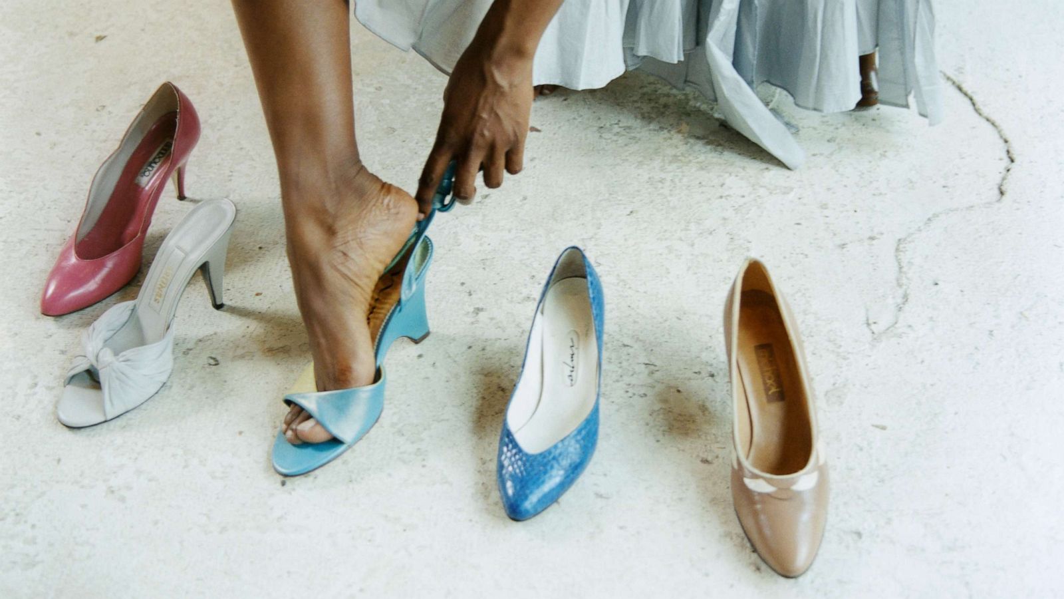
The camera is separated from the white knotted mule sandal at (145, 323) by 86.8 centimetres.
